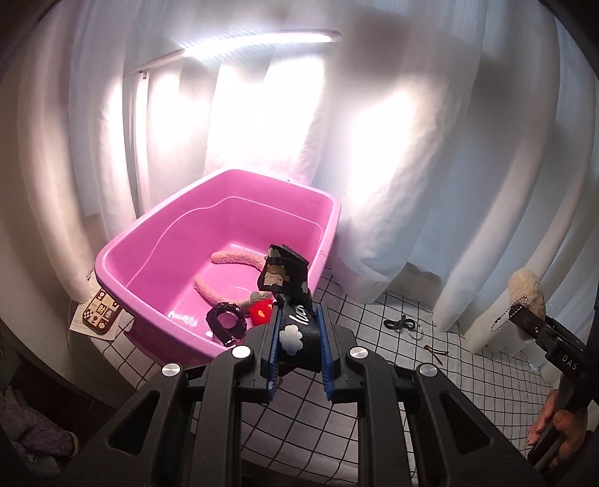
the surface at (398, 254) distance from lens: 407 mm
Distance (the surface at (354, 347), the surface at (227, 330)): 278 mm
less depth (the surface at (305, 415) vs the surface at (284, 115)): The surface at (305, 415)
viewer distance to the surface at (191, 383): 63 mm
